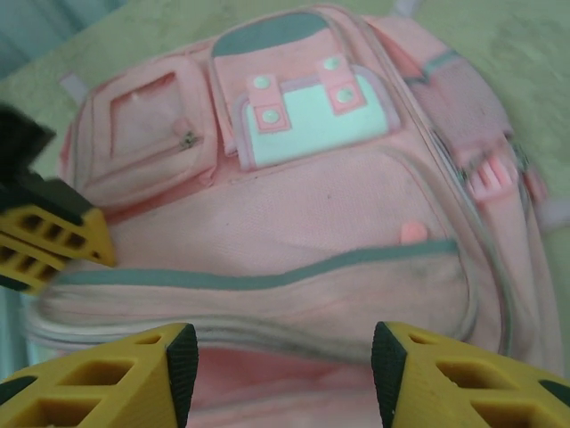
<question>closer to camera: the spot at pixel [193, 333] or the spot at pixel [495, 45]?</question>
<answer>spot at pixel [193, 333]</answer>
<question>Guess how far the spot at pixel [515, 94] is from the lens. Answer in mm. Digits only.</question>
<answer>317</answer>
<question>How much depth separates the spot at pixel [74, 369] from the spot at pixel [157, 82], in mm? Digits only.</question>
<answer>245</answer>
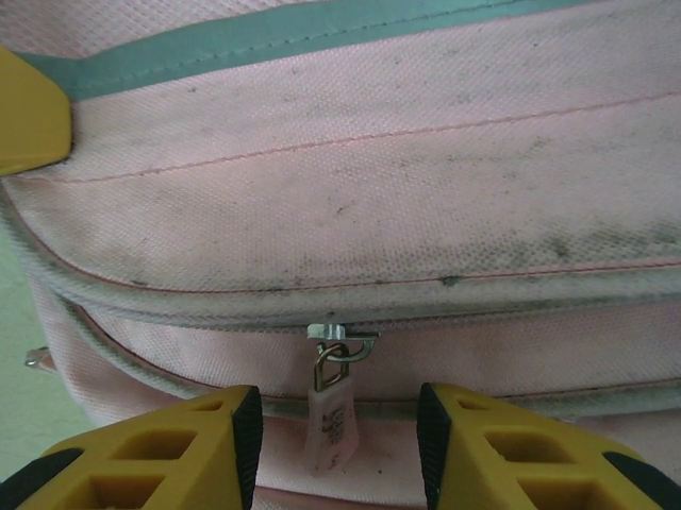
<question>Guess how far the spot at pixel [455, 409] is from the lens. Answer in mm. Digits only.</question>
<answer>78</answer>
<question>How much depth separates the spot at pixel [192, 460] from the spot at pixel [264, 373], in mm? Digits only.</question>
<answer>39</answer>
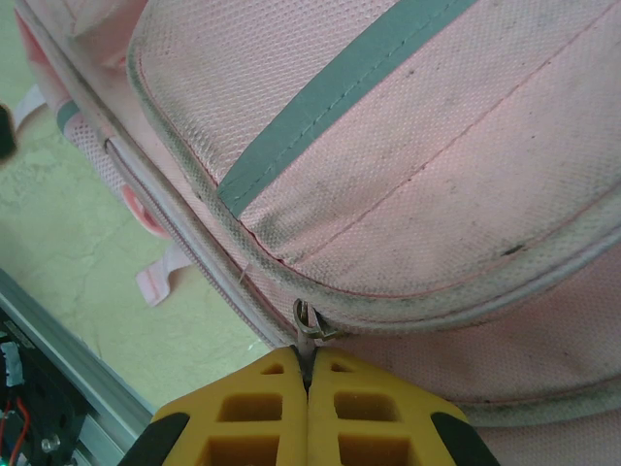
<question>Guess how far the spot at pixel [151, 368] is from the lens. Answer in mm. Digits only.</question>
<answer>253</answer>
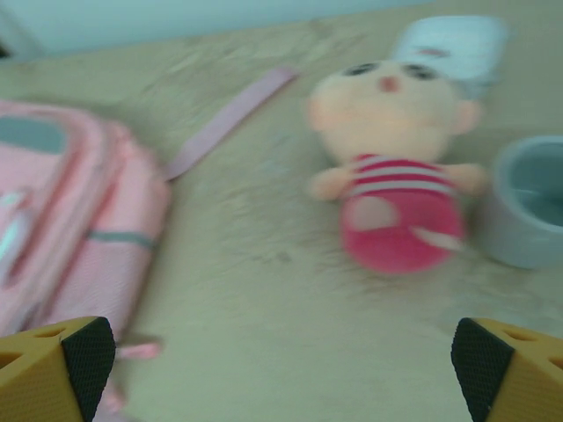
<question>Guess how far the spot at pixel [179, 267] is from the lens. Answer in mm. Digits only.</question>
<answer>323</answer>
